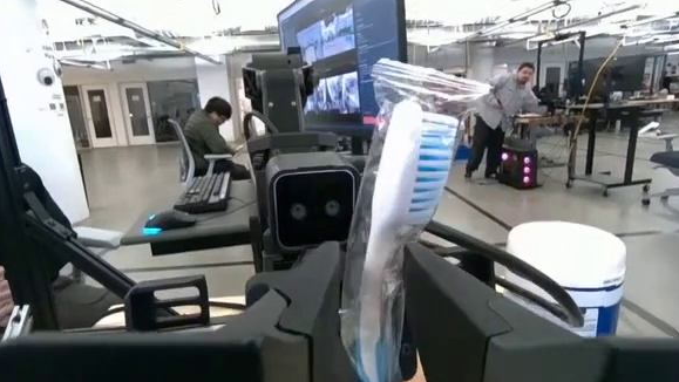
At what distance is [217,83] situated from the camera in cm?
503.9

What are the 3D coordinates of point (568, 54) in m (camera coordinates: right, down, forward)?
(2.993, -1.789, 4.977)

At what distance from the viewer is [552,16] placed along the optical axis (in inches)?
202.35

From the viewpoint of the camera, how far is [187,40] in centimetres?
490.8

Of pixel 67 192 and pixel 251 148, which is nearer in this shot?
pixel 251 148

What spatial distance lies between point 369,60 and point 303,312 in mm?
900

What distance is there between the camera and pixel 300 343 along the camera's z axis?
54mm

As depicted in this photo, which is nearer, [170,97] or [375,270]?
[375,270]

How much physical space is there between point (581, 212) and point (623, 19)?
9.540 feet

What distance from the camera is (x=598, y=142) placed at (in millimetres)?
5027

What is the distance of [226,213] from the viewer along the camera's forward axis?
1.03 m

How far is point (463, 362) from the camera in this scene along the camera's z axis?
67 millimetres

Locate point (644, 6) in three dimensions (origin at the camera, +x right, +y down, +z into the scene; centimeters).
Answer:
(381.2, -231.0, 476.7)

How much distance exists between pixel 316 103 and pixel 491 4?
5034 millimetres

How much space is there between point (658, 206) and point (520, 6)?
309.0 centimetres

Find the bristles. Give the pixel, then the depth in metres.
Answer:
(432, 168), 0.091 metres

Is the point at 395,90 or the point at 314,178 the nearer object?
the point at 395,90

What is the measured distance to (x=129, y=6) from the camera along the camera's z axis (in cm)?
471.1
